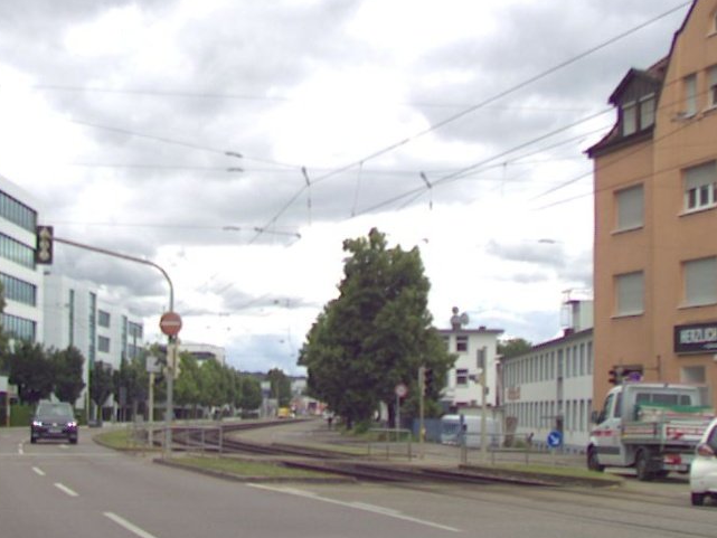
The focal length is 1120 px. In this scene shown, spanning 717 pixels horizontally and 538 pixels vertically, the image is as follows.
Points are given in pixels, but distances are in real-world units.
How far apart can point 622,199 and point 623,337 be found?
5102 millimetres

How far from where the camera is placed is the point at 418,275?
7189 centimetres

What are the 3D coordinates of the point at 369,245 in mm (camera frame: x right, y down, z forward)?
(517, -1371, 74093)

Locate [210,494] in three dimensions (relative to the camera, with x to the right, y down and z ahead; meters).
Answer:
(-2.08, 3.07, 15.33)

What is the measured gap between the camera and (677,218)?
4110 cm

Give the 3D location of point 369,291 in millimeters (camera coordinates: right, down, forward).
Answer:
(541, 1448, 72161)

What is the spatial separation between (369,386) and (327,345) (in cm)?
380

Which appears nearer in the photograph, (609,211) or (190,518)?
(190,518)

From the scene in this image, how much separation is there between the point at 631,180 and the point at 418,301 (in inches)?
1146

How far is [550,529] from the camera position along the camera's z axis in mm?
11312

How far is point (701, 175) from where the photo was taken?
4050 cm

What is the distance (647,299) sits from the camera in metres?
42.7

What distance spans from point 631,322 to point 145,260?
20.9m

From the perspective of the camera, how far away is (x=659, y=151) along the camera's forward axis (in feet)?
138

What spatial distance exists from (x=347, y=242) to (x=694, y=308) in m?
35.6

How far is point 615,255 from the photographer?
44.4m

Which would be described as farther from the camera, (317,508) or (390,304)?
(390,304)

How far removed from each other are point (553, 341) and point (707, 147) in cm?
3847

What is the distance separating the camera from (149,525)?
1122 cm

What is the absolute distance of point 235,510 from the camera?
42.7 ft

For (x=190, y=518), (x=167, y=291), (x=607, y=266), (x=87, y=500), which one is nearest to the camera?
(x=190, y=518)

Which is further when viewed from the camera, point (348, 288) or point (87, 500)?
point (348, 288)

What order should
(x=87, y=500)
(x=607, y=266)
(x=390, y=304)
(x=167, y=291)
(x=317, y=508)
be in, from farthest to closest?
(x=390, y=304) → (x=607, y=266) → (x=167, y=291) → (x=87, y=500) → (x=317, y=508)
